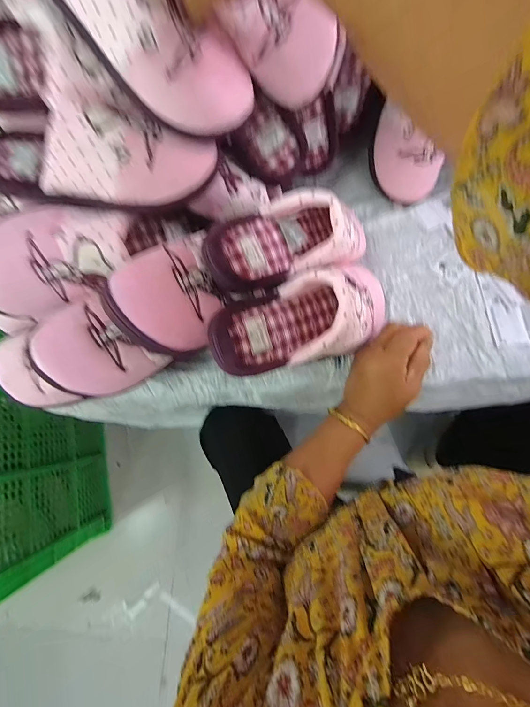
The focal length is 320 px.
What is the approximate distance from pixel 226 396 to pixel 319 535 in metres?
0.201

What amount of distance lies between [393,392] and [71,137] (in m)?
0.392

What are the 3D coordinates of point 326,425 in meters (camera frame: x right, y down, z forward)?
(0.072, 0.084, 0.380)

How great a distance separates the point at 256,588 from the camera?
0.276 m

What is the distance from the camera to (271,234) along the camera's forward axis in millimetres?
349

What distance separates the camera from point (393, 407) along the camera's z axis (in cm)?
36.1

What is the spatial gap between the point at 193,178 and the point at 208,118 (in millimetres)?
54

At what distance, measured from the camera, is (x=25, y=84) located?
1.057 ft

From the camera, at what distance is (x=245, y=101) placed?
307mm

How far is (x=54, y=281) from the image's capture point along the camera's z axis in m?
0.315

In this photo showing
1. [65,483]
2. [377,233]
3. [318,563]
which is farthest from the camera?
[65,483]

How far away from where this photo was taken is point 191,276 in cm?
30.8

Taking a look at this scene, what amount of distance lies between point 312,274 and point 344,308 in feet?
0.154

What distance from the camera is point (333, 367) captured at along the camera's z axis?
16.45 inches

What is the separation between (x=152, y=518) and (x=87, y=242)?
79.4 cm

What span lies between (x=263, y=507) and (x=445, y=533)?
17.3 cm

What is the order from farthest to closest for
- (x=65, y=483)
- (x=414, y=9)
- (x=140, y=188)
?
1. (x=65, y=483)
2. (x=140, y=188)
3. (x=414, y=9)

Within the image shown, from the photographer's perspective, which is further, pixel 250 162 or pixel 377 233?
pixel 377 233

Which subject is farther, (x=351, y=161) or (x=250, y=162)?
(x=351, y=161)

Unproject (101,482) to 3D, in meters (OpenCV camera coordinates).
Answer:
(-0.437, 0.343, 0.865)

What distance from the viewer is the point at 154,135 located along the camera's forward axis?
0.991 feet

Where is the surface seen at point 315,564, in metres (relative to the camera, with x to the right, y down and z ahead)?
(0.043, 0.179, 0.276)

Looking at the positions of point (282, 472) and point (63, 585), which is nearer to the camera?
point (282, 472)
